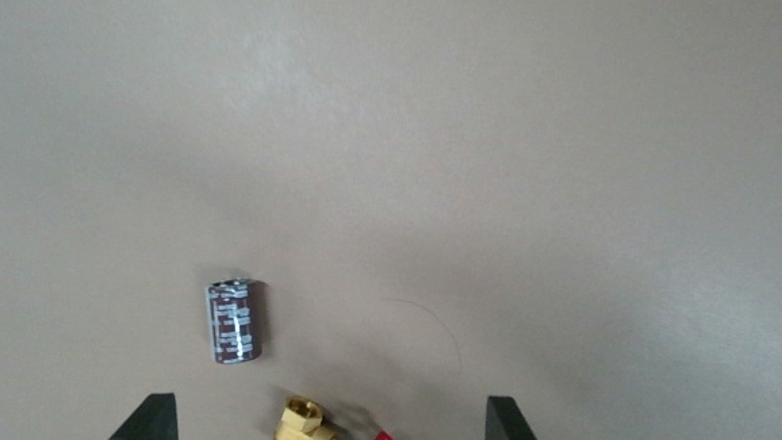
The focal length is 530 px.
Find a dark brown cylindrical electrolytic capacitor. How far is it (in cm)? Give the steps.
Pixel: (234, 337)
Endpoints: (233, 279), (235, 362)
Size in the image = sqrt((235 - 233)^2 + (362 - 279)^2) = 83 px
Physical size ≈ 4.8 cm
Distance = focal length * physical size / size in the image = 530 * 4.8 / 83 = 30.7 cm
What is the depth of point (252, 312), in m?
0.32
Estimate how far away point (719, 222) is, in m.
0.29
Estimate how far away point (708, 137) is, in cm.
29.3
